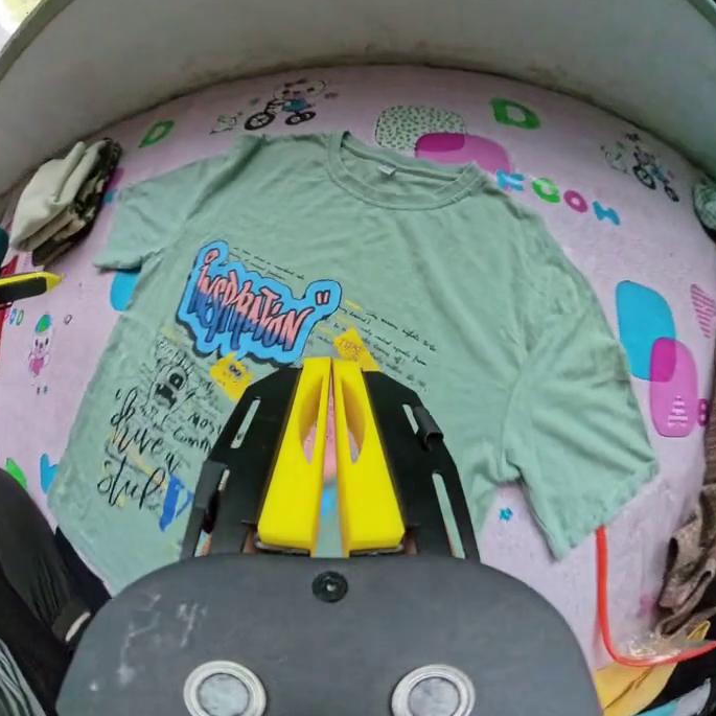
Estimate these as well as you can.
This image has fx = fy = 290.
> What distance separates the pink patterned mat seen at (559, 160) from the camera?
The camera is 0.367 meters from the pink patterned mat seen at (559, 160).
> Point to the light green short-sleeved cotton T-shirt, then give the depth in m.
(412, 264), 0.342 meters
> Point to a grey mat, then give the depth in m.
I can't spot any grey mat.
